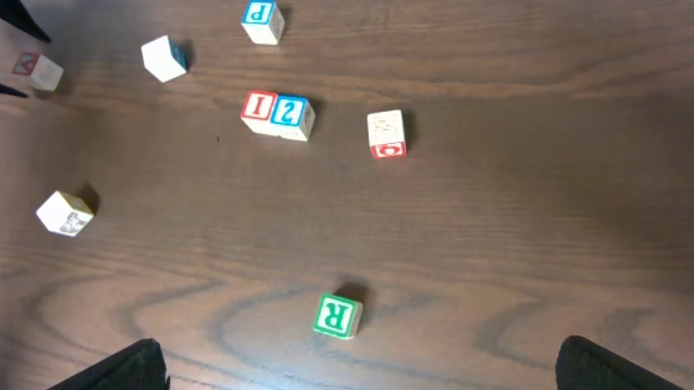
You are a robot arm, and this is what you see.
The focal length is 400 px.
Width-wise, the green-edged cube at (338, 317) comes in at 3.2 centimeters.
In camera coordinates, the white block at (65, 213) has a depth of 38.9 centimeters.
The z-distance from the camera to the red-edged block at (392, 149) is 35.1 centimeters.
